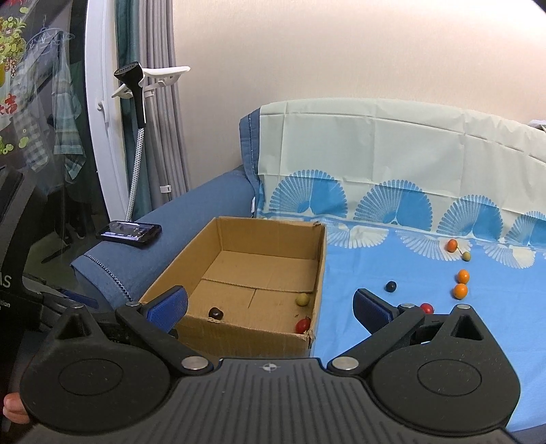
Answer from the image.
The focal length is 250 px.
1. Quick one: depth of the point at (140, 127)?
The camera is separated from the point at (140, 127) by 79.9 centimetres.
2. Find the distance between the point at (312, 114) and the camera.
In this image, the depth of the point at (312, 114) is roughly 77.4 centimetres.
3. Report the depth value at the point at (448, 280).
Measured from the camera, the point at (448, 280) is 52.6 centimetres away.
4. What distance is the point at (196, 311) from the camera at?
The distance between the lens and the point at (196, 311) is 47.8 centimetres.
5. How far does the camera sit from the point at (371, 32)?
Judging by eye, the point at (371, 32) is 67.6 centimetres from the camera.
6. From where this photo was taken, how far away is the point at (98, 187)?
The point at (98, 187) appears at a camera distance of 104.8 centimetres.
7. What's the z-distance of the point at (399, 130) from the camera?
In this image, the depth of the point at (399, 130) is roughly 68.5 centimetres.
